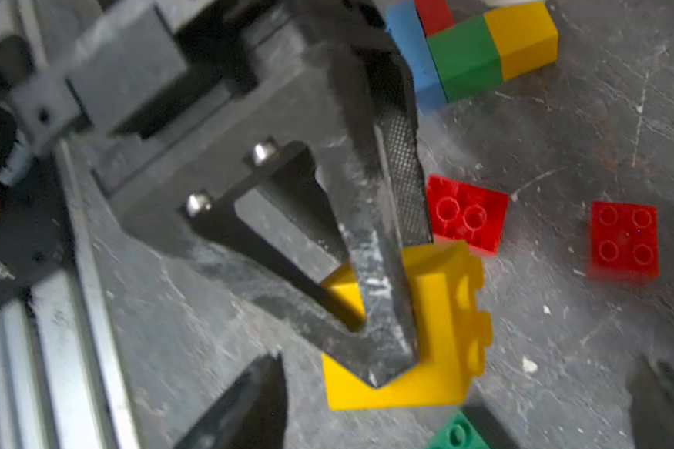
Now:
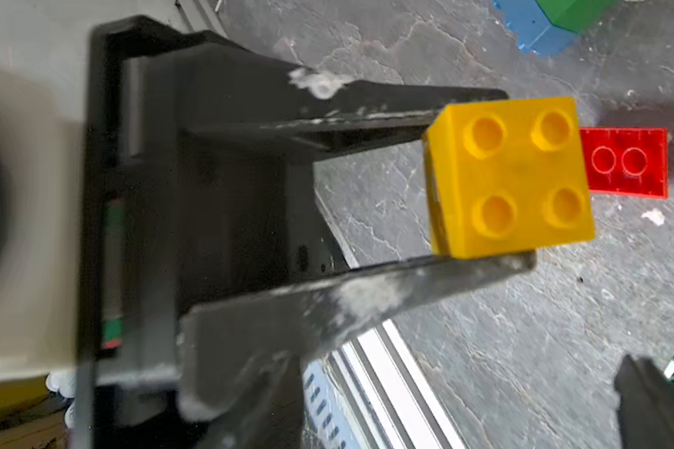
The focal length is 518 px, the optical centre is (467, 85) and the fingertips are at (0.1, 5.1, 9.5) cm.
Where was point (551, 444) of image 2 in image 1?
out of view
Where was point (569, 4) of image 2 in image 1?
[459, 72]
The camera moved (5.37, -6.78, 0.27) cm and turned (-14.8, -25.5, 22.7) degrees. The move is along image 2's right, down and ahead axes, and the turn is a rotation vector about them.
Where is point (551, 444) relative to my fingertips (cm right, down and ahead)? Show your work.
Match in image 1: out of view, so can't triangulate
Depth by eye ≈ 29.4 cm
Right of the camera ≈ 4.8 cm
Down from the camera ≈ 19.0 cm
Offset = (right, down, depth) - fingertips = (4.8, 19.0, 29.4) - (0.1, 5.1, 9.5) = (4.7, 13.9, 19.9) cm
Would the fingertips close on that exact spot? no
